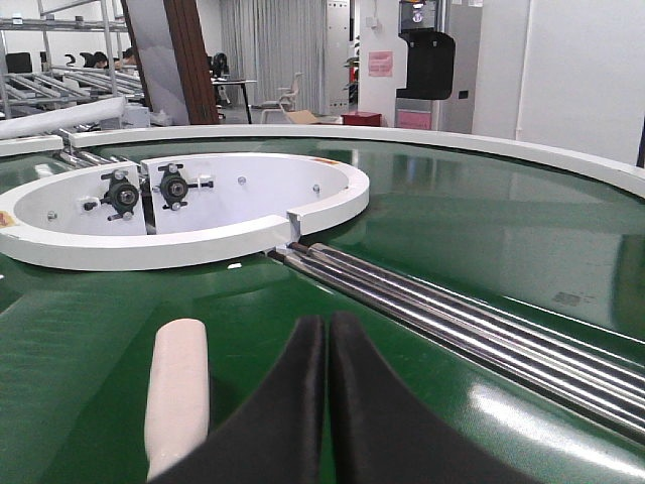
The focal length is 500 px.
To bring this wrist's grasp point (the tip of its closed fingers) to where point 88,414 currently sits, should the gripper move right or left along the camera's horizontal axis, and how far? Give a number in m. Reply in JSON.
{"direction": "left", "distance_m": 0.177}

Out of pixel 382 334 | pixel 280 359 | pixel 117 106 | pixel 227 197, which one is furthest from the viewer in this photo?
pixel 117 106

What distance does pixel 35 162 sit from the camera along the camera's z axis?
1290 mm

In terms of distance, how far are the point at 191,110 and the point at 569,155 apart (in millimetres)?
1457

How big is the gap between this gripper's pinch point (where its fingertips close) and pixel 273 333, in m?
0.376

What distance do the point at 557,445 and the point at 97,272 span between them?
1.718ft

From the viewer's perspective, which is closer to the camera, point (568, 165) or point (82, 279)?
point (82, 279)

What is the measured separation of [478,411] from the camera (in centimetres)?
37.5

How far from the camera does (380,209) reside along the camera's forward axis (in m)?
0.881

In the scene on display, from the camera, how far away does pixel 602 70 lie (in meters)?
3.040

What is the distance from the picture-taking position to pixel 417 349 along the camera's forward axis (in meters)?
0.455

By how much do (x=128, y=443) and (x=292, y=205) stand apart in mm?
804

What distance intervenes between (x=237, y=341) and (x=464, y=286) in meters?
0.271

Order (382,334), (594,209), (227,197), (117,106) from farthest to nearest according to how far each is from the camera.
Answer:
(117,106)
(227,197)
(594,209)
(382,334)

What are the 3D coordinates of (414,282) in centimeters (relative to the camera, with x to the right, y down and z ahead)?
(10.8, 6.8, 58.7)

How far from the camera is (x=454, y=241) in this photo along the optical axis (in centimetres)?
72.3

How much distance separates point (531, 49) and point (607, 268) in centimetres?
313.4

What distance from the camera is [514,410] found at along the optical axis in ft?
1.233

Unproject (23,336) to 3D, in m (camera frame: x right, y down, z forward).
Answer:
(-0.289, 0.107, 0.485)

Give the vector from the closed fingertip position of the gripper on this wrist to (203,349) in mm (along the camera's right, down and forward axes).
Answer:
(-88, 61, 245)

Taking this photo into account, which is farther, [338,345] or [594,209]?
[594,209]

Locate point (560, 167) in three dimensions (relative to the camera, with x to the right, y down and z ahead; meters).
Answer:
(0.546, -0.133, 1.152)

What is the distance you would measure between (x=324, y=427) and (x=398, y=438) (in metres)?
0.048

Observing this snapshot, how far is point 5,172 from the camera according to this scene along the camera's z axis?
3.860 feet

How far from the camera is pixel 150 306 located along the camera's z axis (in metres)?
0.539

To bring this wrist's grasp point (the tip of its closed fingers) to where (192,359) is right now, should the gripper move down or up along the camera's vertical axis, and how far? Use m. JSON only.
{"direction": "down", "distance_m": 0.063}

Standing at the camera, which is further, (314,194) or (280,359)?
(314,194)
